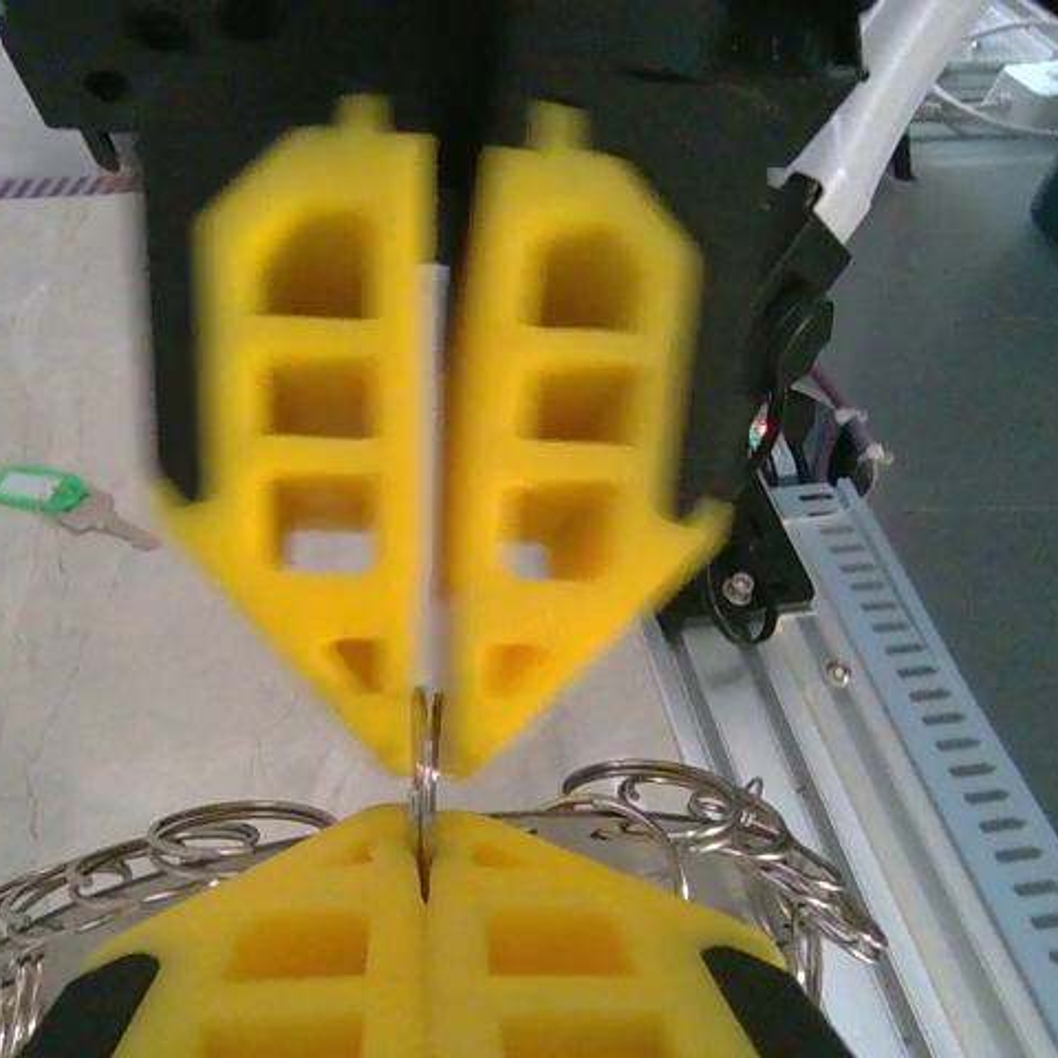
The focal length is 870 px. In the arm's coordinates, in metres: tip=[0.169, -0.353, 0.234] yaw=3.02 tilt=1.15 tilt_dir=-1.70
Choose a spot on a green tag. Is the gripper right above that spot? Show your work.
Green tag: pixel (47, 490)
Where the gripper would land: below the picture
Error right in the picture ≈ -0.170 m
Error up in the picture ≈ 0.244 m
Picture right, in the arm's axes = (cos(yaw), sin(yaw)) = (cos(3.02), sin(3.02)) = (-0.993, 0.121)
Picture up, in the arm's axes = (-sin(yaw), cos(yaw)) = (-0.121, -0.993)
Move = error right × picture right + error up × picture up = -0.170 × (-0.993, 0.121) + 0.244 × (-0.121, -0.993) = (0.139, -0.263) m
Goal = tip + move = (0.169, -0.353) + (0.139, -0.263) = (0.308, -0.616) m
Length of the move = √(0.139² + (-0.263)²) = 0.297 m
Lined up (within 0.02 m)? 0.297 ≥ 0.02, so no
